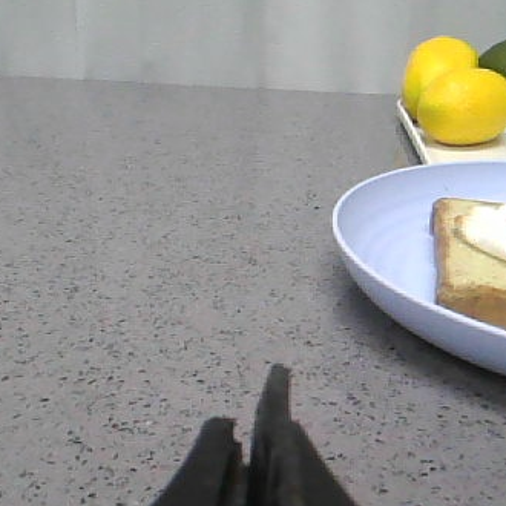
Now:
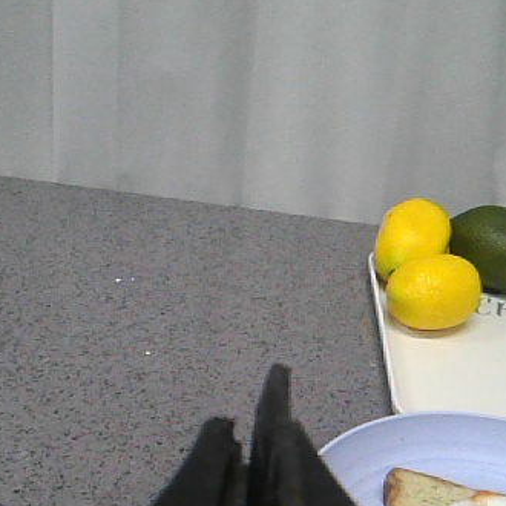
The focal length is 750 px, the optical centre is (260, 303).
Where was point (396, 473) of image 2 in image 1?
[442, 200]
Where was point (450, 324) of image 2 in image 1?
[484, 135]
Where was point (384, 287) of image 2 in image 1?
[414, 125]
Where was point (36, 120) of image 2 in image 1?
[59, 17]
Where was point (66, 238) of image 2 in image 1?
[97, 111]
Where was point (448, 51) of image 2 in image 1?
out of view
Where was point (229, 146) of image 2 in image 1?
[249, 26]
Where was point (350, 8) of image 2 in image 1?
out of view
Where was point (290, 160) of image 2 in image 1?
[310, 35]
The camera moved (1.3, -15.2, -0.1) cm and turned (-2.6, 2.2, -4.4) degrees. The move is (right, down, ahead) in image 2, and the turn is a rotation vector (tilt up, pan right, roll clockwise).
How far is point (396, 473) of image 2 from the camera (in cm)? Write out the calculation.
Same point in image 1: (442, 200)
Lens distortion: small
Corrected for the turn = (442, 200) rotated by (2.6, -2.2, 4.4) degrees = (422, 179)
Parallax in y = 179 - 473 = -294 px
Pixels from centre = 179 - 303 = -124 px
Depth = (focal length × move down - pixels from centre × move ahead) / parallax = (750 × (-15.2) - (-124) × (-0.1)) / (-294) = (-11400 - 12.4) / (-294) = -11412.4 / (-294) = 38.8 cm
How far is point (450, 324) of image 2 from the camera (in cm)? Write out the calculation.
Same point in image 1: (484, 135)
Lens distortion: small
Corrected for the turn = (484, 135) rotated by (2.6, -2.2, 4.4) degrees = (469, 118)
Parallax in y = 118 - 324 = -206 px
Pixels from centre = 118 - 303 = -185 px
Depth = (focal length × move down - pixels from centre × move ahead) / parallax = (750 × (-15.2) - (-185) × (-0.1)) / (-206) = (-11400 - 18.5) / (-206) = -11418.5 / (-206) = 55.4 cm
